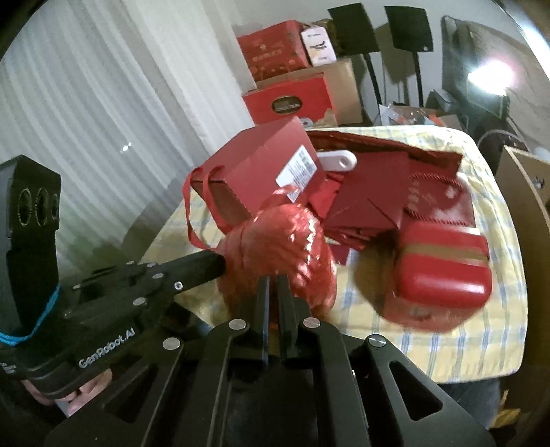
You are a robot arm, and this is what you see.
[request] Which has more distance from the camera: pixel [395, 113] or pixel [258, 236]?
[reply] Pixel [395, 113]
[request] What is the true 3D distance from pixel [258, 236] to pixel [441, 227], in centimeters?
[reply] 13.4 centimetres
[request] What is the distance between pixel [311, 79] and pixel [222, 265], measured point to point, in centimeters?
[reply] 70.8 centimetres
